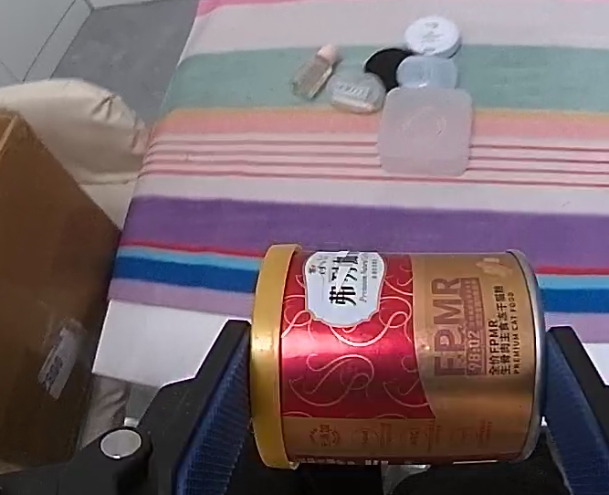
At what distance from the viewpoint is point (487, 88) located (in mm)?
502

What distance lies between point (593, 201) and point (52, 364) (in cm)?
49.7

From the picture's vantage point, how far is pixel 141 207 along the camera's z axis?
1.822 ft

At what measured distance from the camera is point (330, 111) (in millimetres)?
541

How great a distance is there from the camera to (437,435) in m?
0.110

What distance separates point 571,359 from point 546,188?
385mm

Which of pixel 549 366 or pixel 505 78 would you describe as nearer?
pixel 549 366

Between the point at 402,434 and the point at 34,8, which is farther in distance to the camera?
the point at 34,8

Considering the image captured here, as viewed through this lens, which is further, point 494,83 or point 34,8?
point 34,8

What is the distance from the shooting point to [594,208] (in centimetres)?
42.2

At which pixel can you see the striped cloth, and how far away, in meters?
(427, 217), 0.463 meters

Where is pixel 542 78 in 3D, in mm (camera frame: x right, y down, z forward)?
(227, -162, 490)

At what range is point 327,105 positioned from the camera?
0.544m

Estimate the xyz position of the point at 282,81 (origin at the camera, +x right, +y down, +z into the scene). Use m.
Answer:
(-0.026, -0.173, 0.576)

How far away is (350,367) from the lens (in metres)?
0.110

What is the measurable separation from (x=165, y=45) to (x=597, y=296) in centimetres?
127.8

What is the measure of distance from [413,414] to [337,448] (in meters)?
0.019

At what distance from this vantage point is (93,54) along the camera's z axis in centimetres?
146.1
